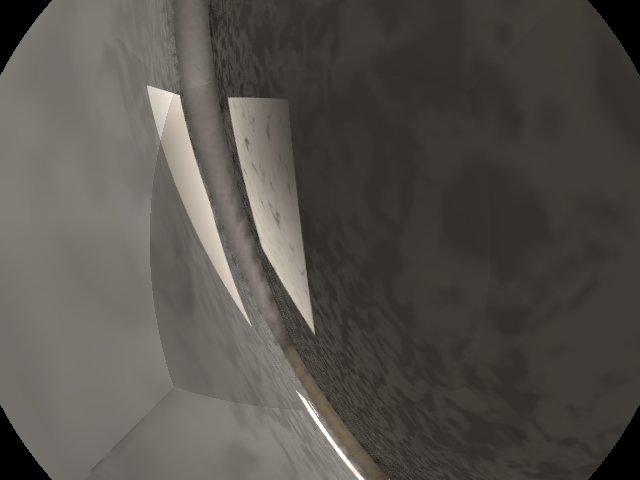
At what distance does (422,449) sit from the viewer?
17.2 centimetres

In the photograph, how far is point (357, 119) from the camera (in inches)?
3.92

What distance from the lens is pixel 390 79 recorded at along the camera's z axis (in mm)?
70

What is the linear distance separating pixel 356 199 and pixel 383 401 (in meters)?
0.275

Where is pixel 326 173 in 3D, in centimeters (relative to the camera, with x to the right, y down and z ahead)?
(0.5, -4.8, 15.0)

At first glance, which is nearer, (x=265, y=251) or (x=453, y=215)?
(x=453, y=215)

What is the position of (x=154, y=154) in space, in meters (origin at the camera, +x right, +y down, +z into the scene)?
(-0.077, -0.040, 0.075)

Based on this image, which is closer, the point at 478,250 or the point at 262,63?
the point at 478,250

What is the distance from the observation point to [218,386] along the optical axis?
0.049m

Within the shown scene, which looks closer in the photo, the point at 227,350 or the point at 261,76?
the point at 227,350

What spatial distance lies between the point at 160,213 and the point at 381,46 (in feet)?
0.371

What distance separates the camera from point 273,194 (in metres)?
0.302

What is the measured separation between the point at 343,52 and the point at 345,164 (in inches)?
2.65

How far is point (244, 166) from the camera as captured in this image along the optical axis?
440 millimetres

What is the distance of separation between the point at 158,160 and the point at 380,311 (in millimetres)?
174

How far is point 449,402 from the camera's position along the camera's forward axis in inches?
4.22

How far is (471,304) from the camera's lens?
0.078 m

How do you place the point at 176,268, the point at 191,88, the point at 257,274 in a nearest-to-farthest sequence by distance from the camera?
the point at 176,268
the point at 191,88
the point at 257,274

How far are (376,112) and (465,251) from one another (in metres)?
0.073

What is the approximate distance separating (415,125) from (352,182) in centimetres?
5.9

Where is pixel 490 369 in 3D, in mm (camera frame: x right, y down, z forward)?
(87, 66, 72)

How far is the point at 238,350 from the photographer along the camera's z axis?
0.343 feet

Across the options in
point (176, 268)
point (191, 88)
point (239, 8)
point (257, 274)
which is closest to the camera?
point (176, 268)
